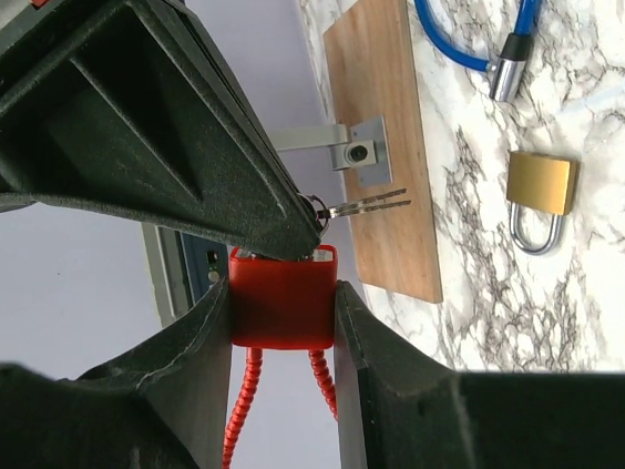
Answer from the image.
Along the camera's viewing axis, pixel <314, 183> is 0.82m out.
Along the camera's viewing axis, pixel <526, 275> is 0.46m out.
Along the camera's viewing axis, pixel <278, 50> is 0.84m out.
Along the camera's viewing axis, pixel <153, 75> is 0.12m out.
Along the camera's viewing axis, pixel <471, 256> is 0.54m out.
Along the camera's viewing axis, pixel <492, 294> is 0.51m out.
